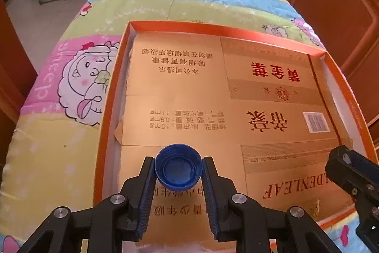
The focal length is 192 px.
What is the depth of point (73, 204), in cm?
12.1
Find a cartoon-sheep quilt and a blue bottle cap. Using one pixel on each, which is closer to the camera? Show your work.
Cartoon-sheep quilt: at (84, 74), depth ~ 19.1 cm
Blue bottle cap: at (179, 169), depth ~ 11.8 cm
Comparison: 11.8 < 19.1
Answer: blue bottle cap
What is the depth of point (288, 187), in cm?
14.5
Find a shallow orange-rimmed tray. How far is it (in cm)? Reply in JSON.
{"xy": [112, 86], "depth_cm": 14.9}
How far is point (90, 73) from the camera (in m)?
0.19
